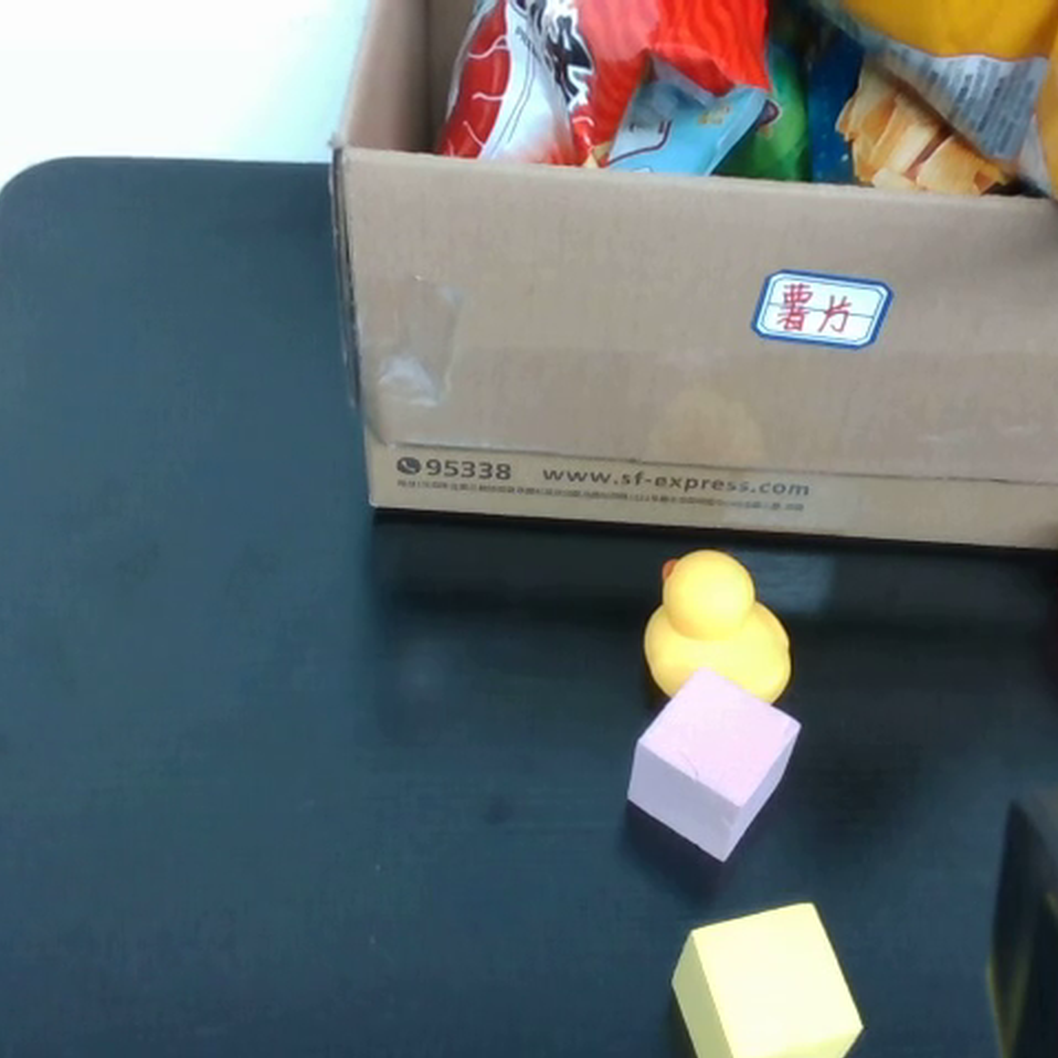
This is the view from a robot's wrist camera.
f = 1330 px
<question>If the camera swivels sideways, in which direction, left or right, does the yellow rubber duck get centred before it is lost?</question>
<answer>right</answer>
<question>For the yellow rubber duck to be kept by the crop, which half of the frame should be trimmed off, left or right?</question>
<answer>left</answer>
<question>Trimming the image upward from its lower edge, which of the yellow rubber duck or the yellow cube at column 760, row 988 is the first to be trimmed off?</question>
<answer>the yellow cube</answer>
